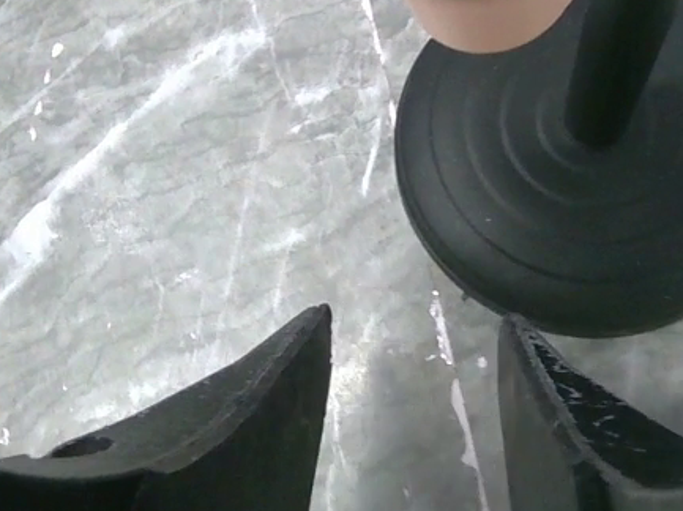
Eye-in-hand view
Question: Straight-line distance, gripper fingertips to the black clip stand at pixel (593, 145)?
A: 64.7 cm
B: 30.9 cm
C: 14.8 cm
D: 7.1 cm
Answer: D: 7.1 cm

